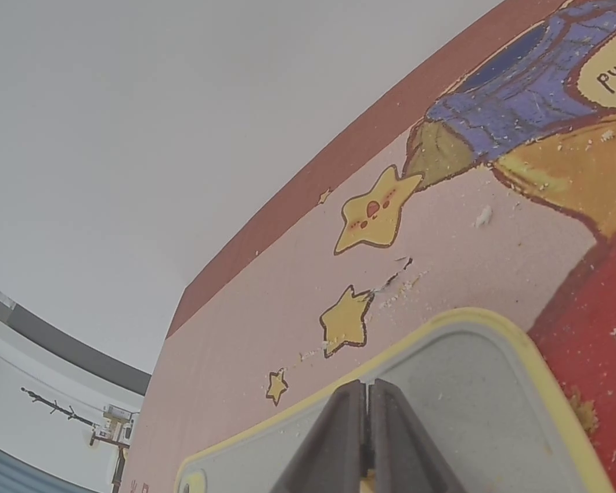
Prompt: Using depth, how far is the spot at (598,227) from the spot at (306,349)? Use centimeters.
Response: 14.0 centimeters or so.

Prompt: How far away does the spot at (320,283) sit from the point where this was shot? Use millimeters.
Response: Estimated at 179 millimeters.

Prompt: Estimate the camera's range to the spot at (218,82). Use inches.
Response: Looks like 11.4 inches.

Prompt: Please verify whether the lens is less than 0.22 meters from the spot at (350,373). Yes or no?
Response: Yes

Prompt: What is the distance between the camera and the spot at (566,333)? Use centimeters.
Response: About 6.0 centimeters from the camera.

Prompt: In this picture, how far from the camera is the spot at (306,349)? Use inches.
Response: About 6.1 inches.

